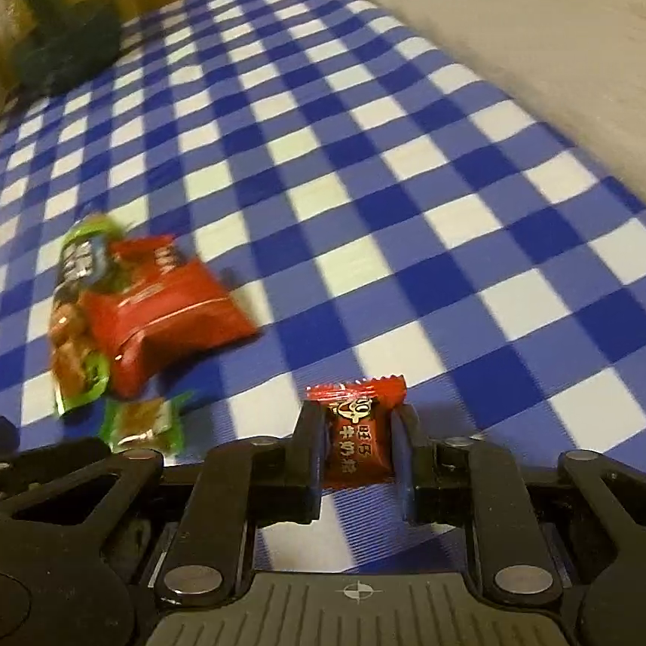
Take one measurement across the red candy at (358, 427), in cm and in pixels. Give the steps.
Actual size ≈ 2.7 cm
Opposite edges: (353, 380), (366, 485)
Size in the image = √((366 - 353)² + (485 - 380)²) = 106 px
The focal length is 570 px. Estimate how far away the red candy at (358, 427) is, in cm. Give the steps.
Depth = focal length · actual size / size in the image = 570 · 2.7 / 106 = 14.5 cm
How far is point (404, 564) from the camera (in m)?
0.161
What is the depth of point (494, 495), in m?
0.077
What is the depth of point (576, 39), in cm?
23.4
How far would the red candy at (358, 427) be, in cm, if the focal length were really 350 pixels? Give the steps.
Depth = focal length · actual size / size in the image = 350 · 2.7 / 106 = 8.9 cm
